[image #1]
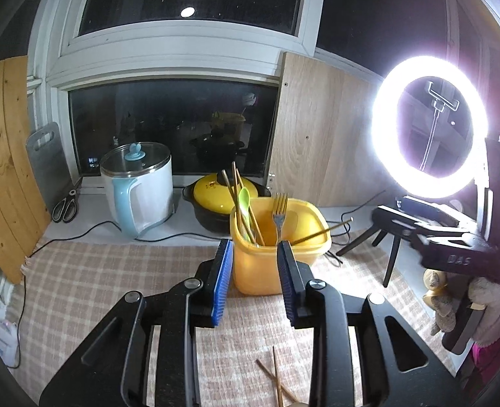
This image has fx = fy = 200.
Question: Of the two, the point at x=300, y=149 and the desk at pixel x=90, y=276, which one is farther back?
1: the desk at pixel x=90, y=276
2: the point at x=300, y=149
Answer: 2: the point at x=300, y=149

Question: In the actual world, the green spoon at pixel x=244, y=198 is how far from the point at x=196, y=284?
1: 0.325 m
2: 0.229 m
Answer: 2: 0.229 m

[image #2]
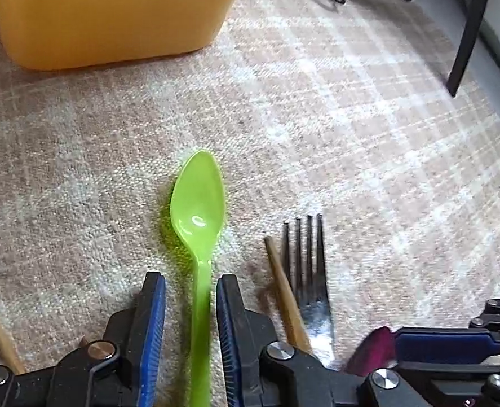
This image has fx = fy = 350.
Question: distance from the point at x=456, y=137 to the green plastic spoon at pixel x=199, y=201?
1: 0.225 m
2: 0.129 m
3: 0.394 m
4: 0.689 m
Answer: 1: 0.225 m

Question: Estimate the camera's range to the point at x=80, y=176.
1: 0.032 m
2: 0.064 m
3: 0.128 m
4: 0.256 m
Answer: 3: 0.128 m

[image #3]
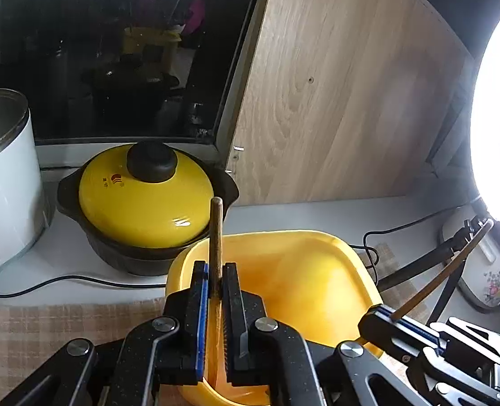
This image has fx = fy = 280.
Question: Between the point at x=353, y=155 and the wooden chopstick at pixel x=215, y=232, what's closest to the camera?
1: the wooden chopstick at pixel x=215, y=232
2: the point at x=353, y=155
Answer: 1: the wooden chopstick at pixel x=215, y=232

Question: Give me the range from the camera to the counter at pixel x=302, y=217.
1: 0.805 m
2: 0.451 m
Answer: 2: 0.451 m

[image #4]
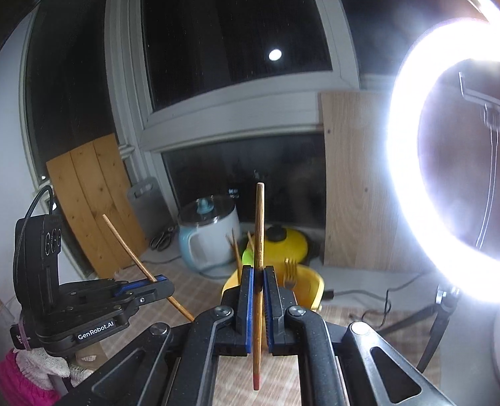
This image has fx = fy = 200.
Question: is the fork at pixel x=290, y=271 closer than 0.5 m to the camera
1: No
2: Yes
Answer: 2: Yes

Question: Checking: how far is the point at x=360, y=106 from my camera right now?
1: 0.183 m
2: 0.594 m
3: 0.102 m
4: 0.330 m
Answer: 4: 0.330 m

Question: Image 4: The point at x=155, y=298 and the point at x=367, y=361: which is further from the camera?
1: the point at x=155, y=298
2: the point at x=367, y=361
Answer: 1: the point at x=155, y=298

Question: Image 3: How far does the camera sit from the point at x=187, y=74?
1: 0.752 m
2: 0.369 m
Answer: 2: 0.369 m

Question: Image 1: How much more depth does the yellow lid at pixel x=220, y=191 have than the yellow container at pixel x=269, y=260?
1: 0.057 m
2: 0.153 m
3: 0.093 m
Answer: 2: 0.153 m

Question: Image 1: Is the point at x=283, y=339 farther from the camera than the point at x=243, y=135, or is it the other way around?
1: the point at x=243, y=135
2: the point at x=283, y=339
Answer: 1: the point at x=243, y=135

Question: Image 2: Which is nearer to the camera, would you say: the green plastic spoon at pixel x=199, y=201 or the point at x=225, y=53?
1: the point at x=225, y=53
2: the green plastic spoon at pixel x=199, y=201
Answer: 2: the green plastic spoon at pixel x=199, y=201

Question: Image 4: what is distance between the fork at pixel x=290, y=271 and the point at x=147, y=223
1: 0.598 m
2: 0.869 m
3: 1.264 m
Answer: 1: 0.598 m

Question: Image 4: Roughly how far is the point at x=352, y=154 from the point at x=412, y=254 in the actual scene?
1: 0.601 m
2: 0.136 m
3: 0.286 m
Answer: 3: 0.286 m

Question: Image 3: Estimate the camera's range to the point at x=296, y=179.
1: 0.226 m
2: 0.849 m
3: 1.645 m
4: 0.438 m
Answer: 4: 0.438 m

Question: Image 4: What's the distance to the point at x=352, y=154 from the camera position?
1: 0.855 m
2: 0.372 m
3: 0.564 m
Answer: 2: 0.372 m

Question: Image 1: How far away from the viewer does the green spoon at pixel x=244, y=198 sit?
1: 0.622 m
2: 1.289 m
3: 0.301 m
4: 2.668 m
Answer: 3: 0.301 m

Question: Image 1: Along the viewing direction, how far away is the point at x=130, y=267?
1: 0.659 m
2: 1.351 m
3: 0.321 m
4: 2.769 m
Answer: 3: 0.321 m

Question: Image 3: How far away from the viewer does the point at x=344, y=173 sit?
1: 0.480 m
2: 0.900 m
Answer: 1: 0.480 m

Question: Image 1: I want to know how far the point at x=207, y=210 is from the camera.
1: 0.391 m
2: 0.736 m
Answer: 1: 0.391 m

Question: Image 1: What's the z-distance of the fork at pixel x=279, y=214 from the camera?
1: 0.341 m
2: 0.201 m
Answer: 1: 0.341 m

